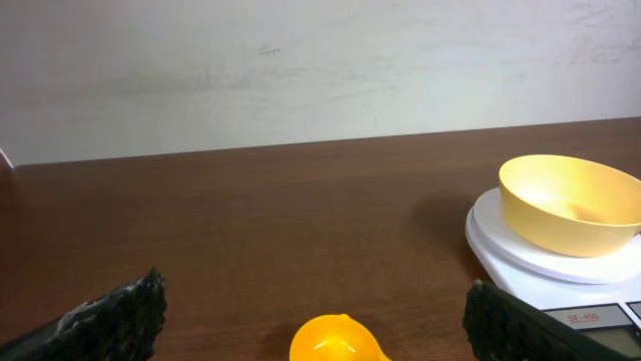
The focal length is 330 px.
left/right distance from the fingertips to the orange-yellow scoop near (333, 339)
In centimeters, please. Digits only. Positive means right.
+0.9

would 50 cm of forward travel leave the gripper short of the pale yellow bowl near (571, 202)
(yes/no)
No.

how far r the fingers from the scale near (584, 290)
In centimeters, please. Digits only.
28.2

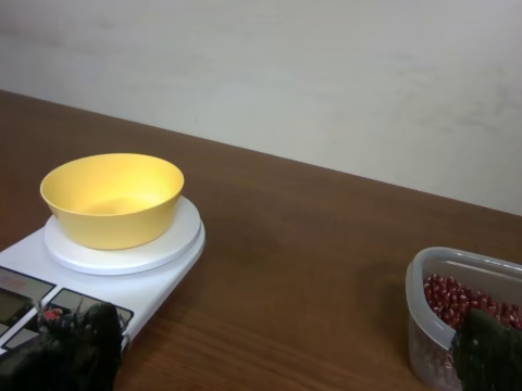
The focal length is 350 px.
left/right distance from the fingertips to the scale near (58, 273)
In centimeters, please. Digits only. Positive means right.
-20.0

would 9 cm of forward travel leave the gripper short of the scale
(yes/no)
Yes.

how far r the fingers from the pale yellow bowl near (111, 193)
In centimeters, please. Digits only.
33.5

